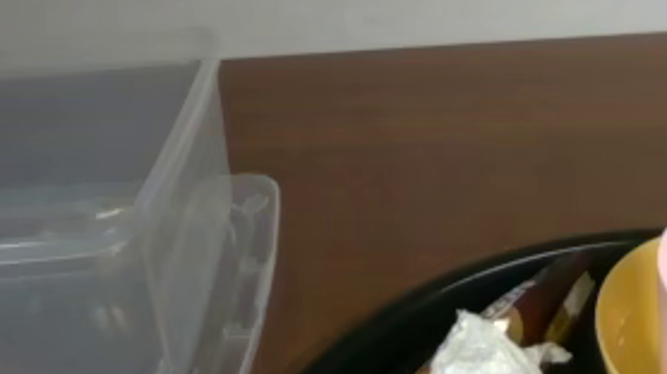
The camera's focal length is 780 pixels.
Ranking point [97, 121] and point [584, 308] by distance from the camera, which comes out farther? Answer: point [97, 121]
farther from camera: point [113, 365] than point [365, 231]? Answer: no
how far away is point [476, 262] from the camera in this shot
Use cm. Answer: 36
Depth-wise, how much farther is point [375, 183] than point [586, 336], in cm? Answer: 13
